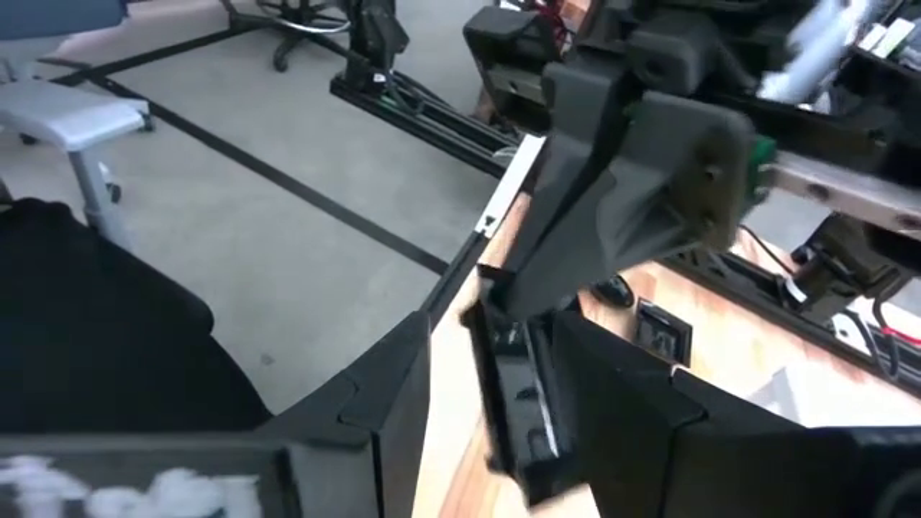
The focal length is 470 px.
to point at the plate at (518, 403) how must the gripper move in left right and up down
No need to be exact.
Answer: Right by 0 inches; down by 1 inch
How far away from the viewer does the plate at (518, 403) sit? No need to be exact.
Answer: 5 inches
